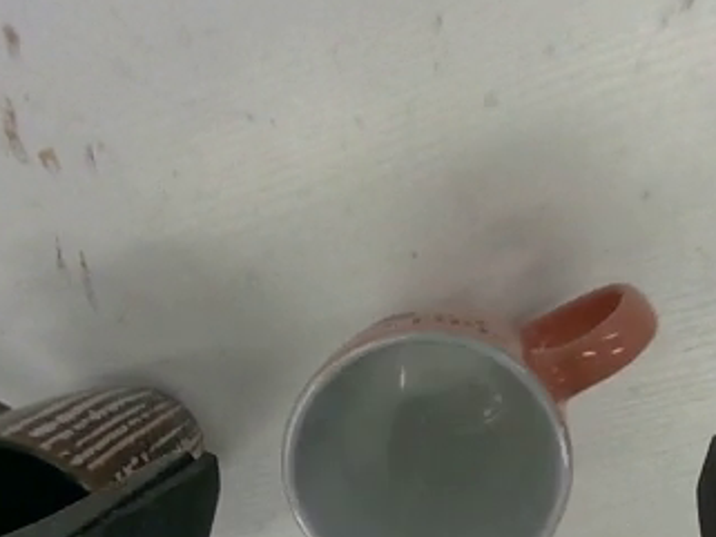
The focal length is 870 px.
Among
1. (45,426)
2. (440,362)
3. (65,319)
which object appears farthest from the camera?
(65,319)

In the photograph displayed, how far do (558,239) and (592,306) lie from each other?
0.048 m

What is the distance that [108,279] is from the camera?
0.302 m

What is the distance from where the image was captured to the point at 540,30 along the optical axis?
0.840 feet

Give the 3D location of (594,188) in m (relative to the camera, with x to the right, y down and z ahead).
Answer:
(0.072, -0.024, 0.260)

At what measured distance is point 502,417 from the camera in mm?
197

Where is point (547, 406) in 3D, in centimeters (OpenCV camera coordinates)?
(4.2, 3.0, 18.7)

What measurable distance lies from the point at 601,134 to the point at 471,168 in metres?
0.040

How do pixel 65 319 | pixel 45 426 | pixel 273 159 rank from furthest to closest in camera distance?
pixel 65 319 → pixel 273 159 → pixel 45 426

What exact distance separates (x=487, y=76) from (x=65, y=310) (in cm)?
15.9

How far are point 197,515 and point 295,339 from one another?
14.6cm

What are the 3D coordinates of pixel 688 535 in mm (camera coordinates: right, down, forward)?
(110, 90, 273)

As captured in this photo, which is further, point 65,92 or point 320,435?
point 65,92

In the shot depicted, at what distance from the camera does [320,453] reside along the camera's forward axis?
20.9 cm

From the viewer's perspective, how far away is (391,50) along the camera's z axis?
0.267m

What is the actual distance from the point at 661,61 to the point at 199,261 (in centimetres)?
15.7

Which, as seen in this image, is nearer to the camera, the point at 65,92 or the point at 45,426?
the point at 45,426

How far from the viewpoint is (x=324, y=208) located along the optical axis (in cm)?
28.1

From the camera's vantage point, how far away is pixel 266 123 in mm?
280

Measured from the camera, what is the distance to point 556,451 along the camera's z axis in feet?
0.624

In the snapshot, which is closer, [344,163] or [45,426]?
[45,426]

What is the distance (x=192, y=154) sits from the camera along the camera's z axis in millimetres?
287

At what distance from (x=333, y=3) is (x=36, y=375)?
160mm
